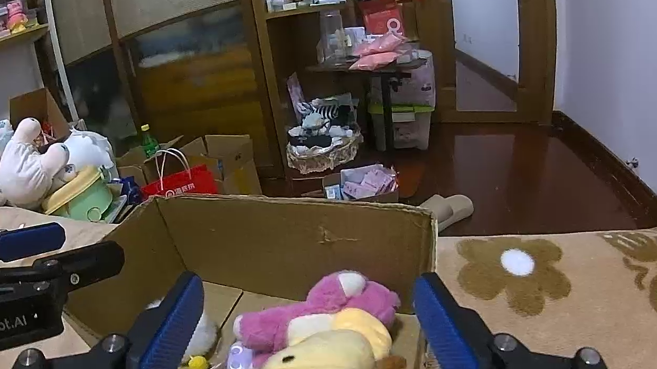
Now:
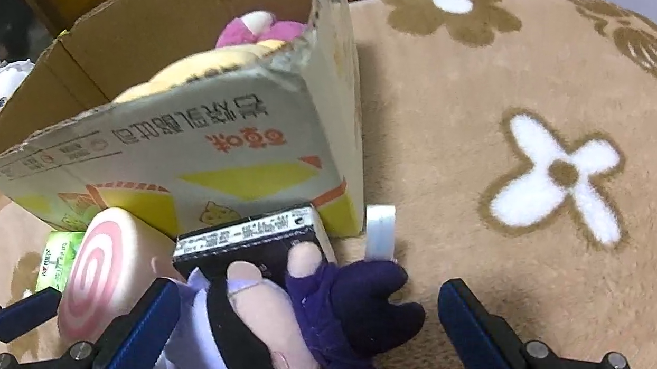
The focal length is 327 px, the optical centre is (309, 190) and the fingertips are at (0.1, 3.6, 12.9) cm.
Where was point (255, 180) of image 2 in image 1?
out of view
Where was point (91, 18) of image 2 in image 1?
[192, 199]
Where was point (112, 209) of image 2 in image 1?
out of view
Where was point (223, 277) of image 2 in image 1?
out of view
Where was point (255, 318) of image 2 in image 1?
out of view
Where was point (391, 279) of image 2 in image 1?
out of view
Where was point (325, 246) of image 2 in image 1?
out of view
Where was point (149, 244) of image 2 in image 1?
out of view
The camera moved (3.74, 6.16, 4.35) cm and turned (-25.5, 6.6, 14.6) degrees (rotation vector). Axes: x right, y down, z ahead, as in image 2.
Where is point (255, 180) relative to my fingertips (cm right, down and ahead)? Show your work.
In image 1: out of view, so can't triangulate
Depth by eye ≈ 11.9 cm
Right of the camera = (x − centre x) × depth ÷ focal length = (255 − 309) × 11.9 ÷ 327 = -2.0 cm
Down from the camera = (y − centre y) × depth ÷ focal length = (180 − 190) × 11.9 ÷ 327 = -0.4 cm
From the fingertips = (right, down, depth) − fingertips = (-2.0, -0.4, 11.9) − (0.1, 3.6, 12.9) = (-2.1, -4.0, -1.0) cm
If I closed now, would that point be between the fingertips? no
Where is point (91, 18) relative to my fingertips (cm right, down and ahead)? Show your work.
In image 1: (192, 199)
Lens distortion: too large to triangulate
Depth by eye ≈ 18.8 cm
Right of the camera ≈ -17.2 cm
Down from the camera ≈ -13.6 cm
From the fingertips = (right, down, depth) − fingertips = (-17.2, -13.6, 18.8) − (0.1, 3.6, 12.9) = (-17.3, -17.2, 5.9) cm
If I closed now, would that point be between the fingertips? no
